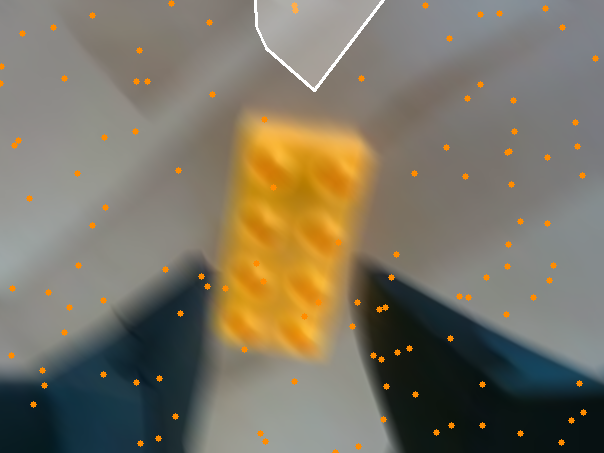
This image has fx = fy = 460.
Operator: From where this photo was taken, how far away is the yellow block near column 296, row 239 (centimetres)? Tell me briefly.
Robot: Somewhere near 12 cm.
